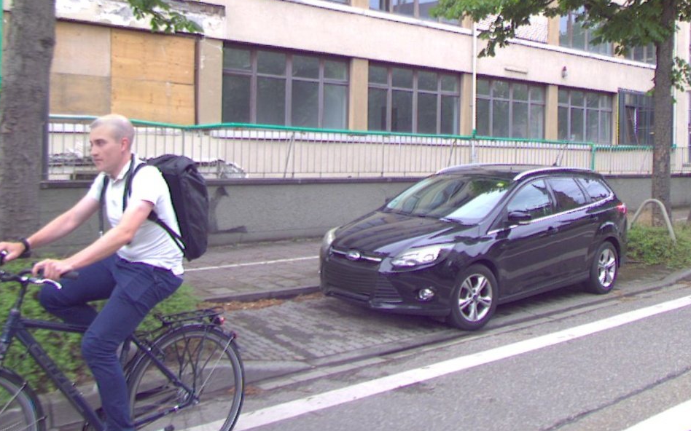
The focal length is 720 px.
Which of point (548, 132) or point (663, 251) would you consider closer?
point (663, 251)

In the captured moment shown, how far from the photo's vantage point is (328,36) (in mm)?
23275

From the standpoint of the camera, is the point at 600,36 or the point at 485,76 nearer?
the point at 600,36

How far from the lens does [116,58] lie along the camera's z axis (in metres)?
19.0

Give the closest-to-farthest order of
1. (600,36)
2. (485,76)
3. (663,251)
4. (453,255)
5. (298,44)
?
(453,255) → (663,251) → (600,36) → (298,44) → (485,76)

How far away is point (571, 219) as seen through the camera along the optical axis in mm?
8098

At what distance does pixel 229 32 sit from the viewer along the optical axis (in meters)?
20.9

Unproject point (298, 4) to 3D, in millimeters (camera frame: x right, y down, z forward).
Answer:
(-1471, -6445, 22443)

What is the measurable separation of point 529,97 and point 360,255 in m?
26.0

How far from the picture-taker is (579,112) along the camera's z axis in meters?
37.7

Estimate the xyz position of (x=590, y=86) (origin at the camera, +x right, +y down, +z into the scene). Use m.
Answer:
(11.53, -5.86, 33.82)

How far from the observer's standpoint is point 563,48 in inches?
1265

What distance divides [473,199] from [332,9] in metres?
15.8

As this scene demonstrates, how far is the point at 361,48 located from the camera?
2426 centimetres

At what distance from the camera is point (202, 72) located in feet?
67.3

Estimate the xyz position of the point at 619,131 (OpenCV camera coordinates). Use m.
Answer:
(13.55, -4.02, 35.87)

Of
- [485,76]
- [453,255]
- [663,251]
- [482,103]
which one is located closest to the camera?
[453,255]

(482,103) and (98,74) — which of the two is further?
(482,103)

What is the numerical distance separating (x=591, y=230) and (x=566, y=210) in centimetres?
53

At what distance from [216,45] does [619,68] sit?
22.7m

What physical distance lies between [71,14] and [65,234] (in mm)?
16182

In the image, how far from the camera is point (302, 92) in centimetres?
2686

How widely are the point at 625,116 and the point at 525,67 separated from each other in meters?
14.1
